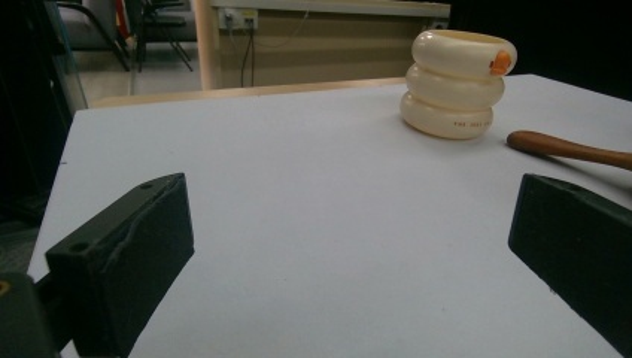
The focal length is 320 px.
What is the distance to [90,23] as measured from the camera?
9.127 ft

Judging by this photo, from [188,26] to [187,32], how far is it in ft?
0.205

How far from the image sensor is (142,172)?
0.838ft

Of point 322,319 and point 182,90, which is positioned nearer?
point 322,319

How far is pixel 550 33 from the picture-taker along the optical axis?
106.6 cm

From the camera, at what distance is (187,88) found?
2580 millimetres

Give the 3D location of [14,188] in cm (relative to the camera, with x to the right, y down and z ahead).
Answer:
(-112.9, 3.6, 120.1)

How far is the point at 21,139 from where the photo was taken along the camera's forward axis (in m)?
1.128

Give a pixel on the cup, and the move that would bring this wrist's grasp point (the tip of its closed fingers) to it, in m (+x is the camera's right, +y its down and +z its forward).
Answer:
(453,82), offset (0.128, -0.098, 0.210)

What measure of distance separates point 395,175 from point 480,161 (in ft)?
0.325

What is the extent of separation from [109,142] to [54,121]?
119.5 cm

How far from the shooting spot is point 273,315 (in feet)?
0.515

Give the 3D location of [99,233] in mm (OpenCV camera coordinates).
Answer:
(-41, 10, 60)

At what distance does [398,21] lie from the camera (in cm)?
173.0

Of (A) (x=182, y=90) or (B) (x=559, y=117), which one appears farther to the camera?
(A) (x=182, y=90)

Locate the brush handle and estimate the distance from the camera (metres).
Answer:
(571,149), 0.309 metres

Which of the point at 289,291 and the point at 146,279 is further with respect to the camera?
the point at 289,291

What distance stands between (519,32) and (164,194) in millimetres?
1449

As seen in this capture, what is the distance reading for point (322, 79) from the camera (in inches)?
68.12
